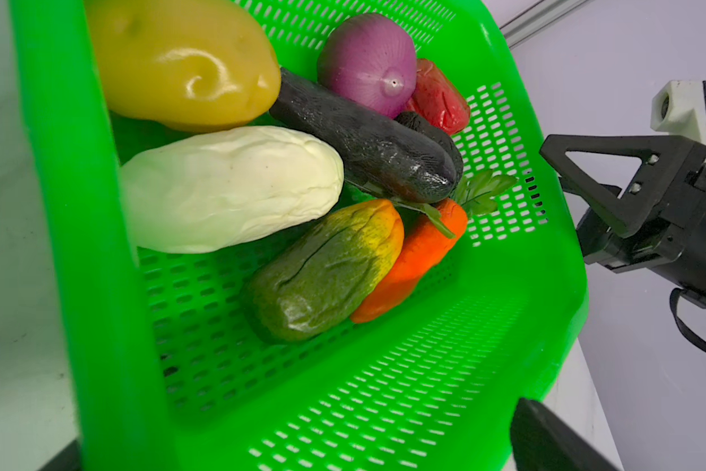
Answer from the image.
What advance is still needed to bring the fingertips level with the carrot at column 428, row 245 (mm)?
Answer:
About 175 millimetres along the axis.
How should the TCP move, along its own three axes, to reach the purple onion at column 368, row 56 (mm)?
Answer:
Using the gripper's own axes, the move from the fingertips to the purple onion at column 368, row 56 is 26 millimetres right, 57 millimetres up and 206 millimetres forward.
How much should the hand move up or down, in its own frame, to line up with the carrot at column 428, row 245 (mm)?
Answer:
The up/down move of the end effector in its own frame that lines it up with the carrot at column 428, row 245 is 61 millimetres down.
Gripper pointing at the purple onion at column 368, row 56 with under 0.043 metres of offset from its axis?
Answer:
No.
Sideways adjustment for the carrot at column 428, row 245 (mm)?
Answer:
72 millimetres right to line up with the carrot at column 428, row 245.
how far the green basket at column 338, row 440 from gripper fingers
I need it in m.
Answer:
Close to 0.077 metres.
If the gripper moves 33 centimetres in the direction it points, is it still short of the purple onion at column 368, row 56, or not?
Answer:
No.
